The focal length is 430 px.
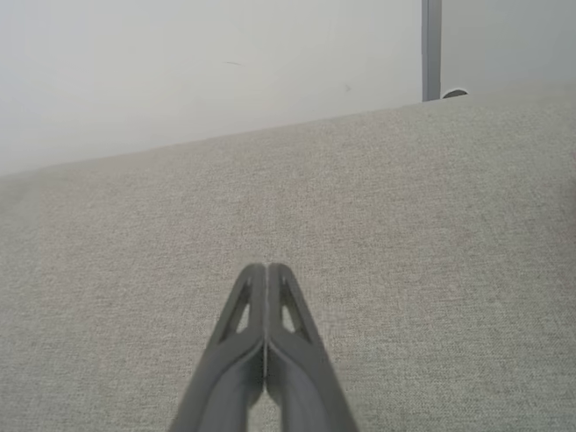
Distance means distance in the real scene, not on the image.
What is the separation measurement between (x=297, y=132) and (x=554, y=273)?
0.824 ft

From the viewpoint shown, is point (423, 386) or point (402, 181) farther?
point (402, 181)

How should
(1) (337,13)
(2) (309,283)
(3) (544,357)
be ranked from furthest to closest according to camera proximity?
(1) (337,13), (2) (309,283), (3) (544,357)

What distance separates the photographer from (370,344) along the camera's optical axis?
0.729ft

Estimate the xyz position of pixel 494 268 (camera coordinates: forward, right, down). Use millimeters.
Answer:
(245, 113, 29)

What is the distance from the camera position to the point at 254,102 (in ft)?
2.094

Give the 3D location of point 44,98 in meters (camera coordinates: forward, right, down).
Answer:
(0.641, -0.377, -0.181)

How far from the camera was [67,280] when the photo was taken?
295 millimetres

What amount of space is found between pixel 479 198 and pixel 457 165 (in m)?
0.042

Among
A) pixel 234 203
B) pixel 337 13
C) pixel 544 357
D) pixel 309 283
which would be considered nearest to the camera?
pixel 544 357

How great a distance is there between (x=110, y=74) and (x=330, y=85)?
320mm

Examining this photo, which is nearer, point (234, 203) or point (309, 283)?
point (309, 283)

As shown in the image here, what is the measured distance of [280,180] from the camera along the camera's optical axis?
0.345 meters

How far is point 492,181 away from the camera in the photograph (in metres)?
0.301

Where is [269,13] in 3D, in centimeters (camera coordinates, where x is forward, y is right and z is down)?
(55.9, -2.4, -26.5)

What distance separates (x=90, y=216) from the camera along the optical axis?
0.355 meters

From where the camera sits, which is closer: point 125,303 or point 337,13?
point 125,303

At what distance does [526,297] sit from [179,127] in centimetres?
55.5

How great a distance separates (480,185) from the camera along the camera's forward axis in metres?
0.300

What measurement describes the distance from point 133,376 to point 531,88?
0.423m

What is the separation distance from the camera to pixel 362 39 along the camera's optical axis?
22.75 inches

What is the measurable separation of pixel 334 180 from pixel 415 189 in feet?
0.191

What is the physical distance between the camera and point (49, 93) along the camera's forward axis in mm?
635
